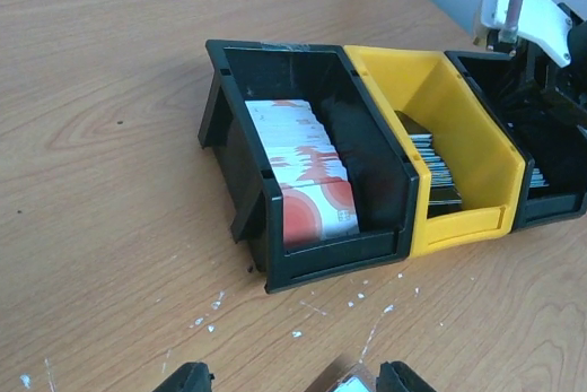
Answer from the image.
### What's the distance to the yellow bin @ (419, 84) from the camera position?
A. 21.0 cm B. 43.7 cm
B.

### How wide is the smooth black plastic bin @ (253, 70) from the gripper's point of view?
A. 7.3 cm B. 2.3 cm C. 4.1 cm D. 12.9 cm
D.

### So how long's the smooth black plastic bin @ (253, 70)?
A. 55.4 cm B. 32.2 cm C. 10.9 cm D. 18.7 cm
D.

